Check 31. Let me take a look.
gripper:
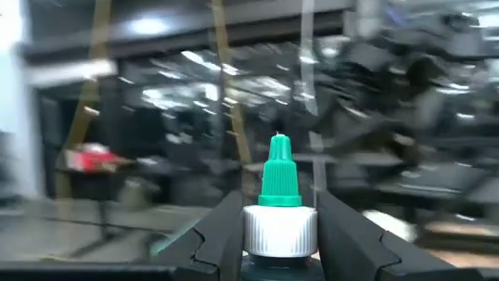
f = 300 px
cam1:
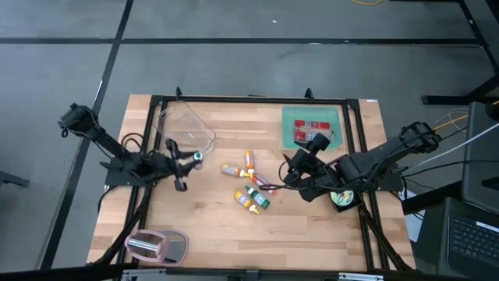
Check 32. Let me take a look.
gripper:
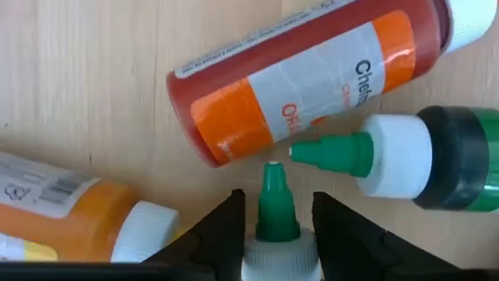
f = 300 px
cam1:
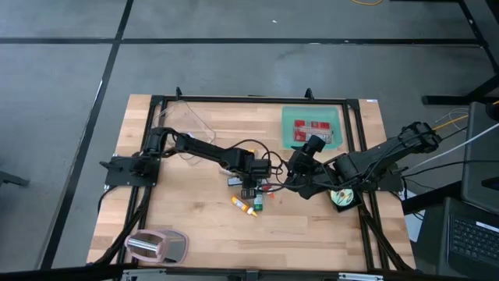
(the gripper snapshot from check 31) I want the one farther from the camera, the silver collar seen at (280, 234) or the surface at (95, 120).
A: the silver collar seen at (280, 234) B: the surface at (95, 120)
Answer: B: the surface at (95, 120)
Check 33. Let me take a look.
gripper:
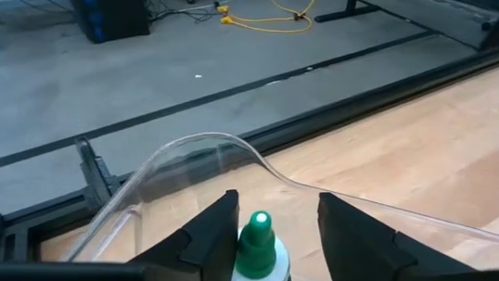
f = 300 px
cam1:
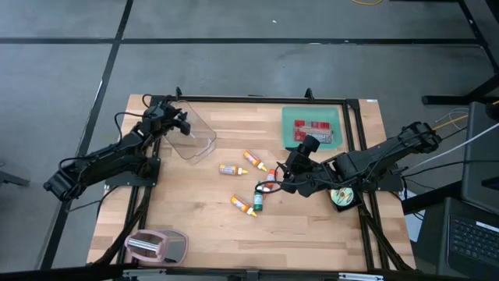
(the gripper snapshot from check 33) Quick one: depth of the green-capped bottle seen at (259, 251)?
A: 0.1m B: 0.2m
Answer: A: 0.1m
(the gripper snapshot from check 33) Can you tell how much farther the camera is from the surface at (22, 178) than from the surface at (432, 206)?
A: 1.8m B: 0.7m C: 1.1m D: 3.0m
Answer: C: 1.1m
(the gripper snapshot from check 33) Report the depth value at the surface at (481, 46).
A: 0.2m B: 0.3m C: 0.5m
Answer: C: 0.5m
